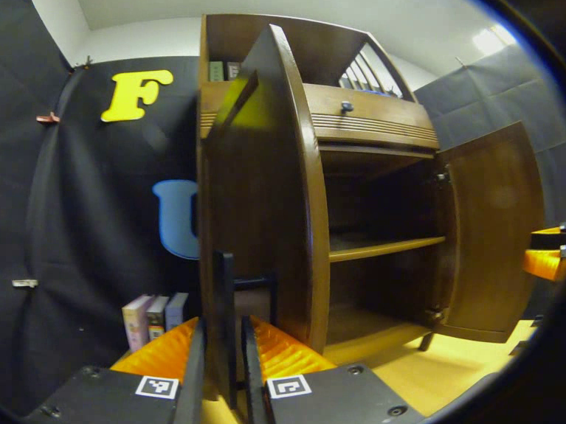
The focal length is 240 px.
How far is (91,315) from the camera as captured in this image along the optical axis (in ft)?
1.800

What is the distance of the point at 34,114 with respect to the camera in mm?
426

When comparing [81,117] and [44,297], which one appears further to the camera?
[81,117]

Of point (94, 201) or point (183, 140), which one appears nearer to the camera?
point (94, 201)

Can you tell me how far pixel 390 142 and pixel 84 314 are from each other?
42.89 inches

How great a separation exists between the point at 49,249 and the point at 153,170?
52.1 centimetres

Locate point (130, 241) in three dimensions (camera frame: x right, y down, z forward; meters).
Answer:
(-0.501, 0.119, 0.665)

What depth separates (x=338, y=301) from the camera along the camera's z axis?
836 millimetres

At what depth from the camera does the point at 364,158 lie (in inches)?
20.16

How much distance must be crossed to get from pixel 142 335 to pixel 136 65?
4.028ft

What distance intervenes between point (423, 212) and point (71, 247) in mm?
1126

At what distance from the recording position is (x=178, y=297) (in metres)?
0.514

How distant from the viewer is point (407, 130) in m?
0.480

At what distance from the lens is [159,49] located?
81.6cm

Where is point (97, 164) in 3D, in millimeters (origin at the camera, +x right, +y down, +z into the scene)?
(-659, -202, 641)

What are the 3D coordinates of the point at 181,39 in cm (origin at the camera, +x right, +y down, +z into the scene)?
(-46.3, -107.3, 86.4)

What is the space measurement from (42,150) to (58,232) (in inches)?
14.81

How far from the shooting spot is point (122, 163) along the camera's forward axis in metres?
0.684

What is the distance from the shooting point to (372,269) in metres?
0.849

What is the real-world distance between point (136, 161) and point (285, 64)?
784mm

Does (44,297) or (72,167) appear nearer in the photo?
(44,297)
